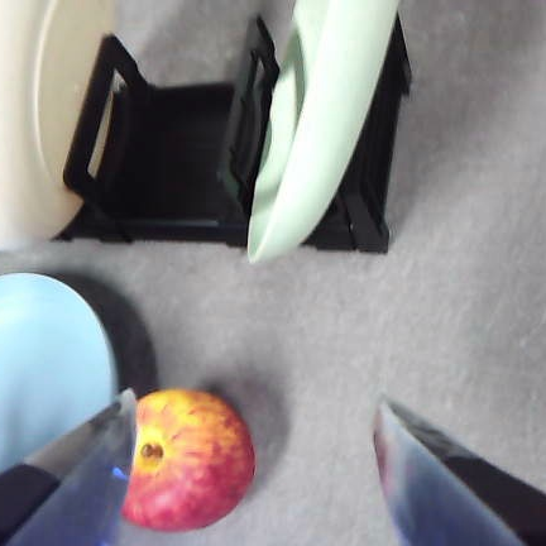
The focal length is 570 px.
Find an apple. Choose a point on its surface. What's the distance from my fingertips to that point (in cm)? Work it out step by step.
Where the fingertips would meet: pixel (255, 411), depth ≈ 13.4 cm
Apple: pixel (186, 458), depth ≈ 26.5 cm
Ahead = object depth − fingertip depth = 26.5 − 13.4 = 13.1 cm
Right of the fingertips ≈ -3.2 cm
Down from the fingertips ≈ 4.7 cm
Total distance = √(ahead² + right² + down²) = √(13.1² + (-3.2)² + 4.7²) = 14.3 cm
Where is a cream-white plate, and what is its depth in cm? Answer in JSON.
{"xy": [13, 114], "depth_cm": 26.2}
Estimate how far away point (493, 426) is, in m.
0.281
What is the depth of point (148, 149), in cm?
40.7
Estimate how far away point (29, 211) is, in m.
0.303
